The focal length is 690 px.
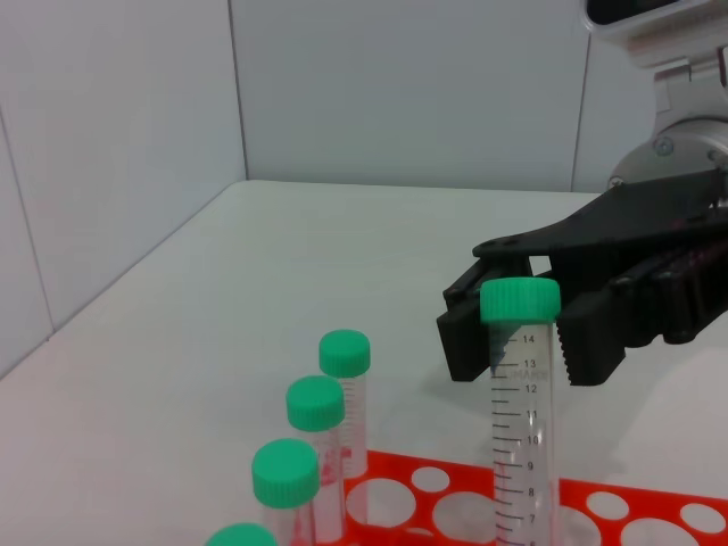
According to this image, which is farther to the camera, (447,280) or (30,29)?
(447,280)

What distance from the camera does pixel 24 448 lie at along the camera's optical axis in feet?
1.299

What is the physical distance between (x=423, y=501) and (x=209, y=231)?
446mm

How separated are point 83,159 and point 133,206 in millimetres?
80

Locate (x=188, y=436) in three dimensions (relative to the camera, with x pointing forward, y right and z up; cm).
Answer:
(40.3, -9.7, -9.3)

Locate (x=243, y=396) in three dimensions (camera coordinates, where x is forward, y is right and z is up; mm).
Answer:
(437, -71, -76)

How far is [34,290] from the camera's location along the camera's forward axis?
1.582 feet

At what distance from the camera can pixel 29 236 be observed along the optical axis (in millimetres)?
470

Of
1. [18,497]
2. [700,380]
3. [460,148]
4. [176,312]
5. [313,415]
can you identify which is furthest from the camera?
[460,148]

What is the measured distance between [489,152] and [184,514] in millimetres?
538

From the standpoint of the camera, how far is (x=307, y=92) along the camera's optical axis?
766mm

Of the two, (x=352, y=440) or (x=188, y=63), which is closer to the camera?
(x=352, y=440)

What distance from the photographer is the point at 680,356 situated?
47.2cm

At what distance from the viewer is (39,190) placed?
1.561ft

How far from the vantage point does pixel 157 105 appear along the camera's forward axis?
2.018 ft

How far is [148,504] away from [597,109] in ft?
1.931

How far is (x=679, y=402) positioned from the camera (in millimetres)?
427

